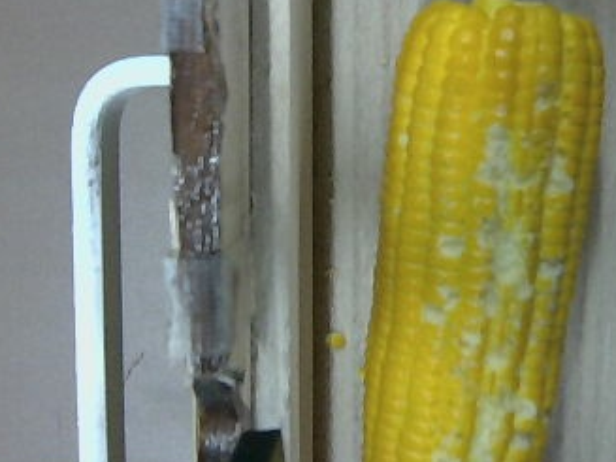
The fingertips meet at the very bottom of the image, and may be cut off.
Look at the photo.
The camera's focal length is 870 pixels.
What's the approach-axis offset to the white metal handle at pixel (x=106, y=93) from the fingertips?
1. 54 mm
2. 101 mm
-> 1. 54 mm
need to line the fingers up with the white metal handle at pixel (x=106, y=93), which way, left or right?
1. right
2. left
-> 2. left
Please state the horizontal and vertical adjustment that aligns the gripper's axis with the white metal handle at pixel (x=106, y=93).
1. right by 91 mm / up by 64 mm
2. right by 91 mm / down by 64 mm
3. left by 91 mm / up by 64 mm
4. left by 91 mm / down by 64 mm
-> 3. left by 91 mm / up by 64 mm
